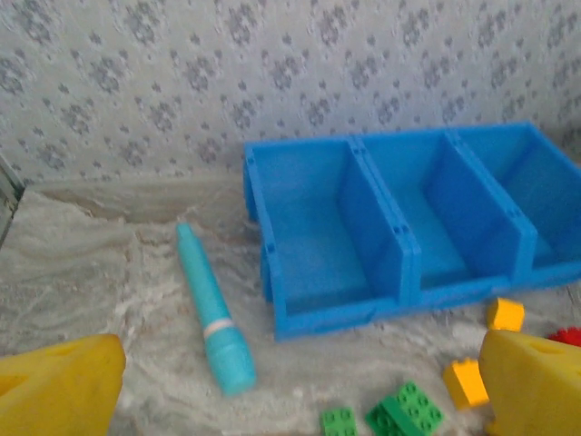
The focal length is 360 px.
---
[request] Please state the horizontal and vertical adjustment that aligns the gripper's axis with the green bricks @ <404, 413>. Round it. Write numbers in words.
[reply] Four inches right, ten inches down.
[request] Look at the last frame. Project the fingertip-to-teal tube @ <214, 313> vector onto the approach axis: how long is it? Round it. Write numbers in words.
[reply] Nine inches.
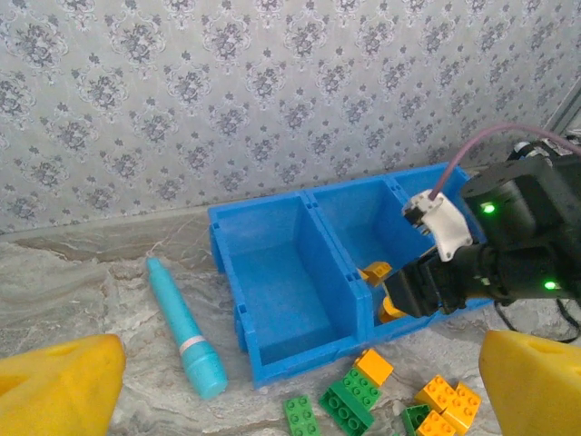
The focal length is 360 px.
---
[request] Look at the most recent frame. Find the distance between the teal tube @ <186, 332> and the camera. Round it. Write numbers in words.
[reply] Eighteen inches.
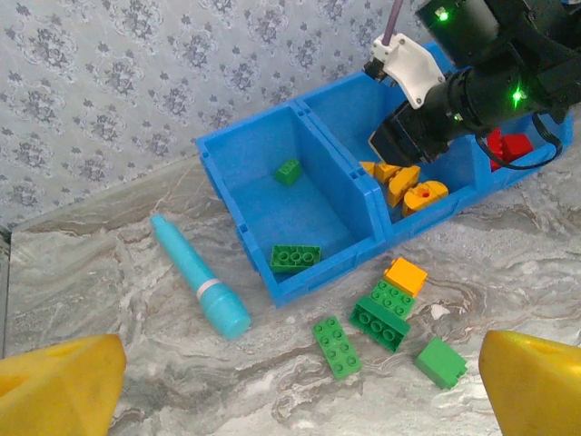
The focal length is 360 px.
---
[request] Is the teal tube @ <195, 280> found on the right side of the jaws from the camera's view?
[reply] No.
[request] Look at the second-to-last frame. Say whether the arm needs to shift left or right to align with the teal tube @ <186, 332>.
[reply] Left.
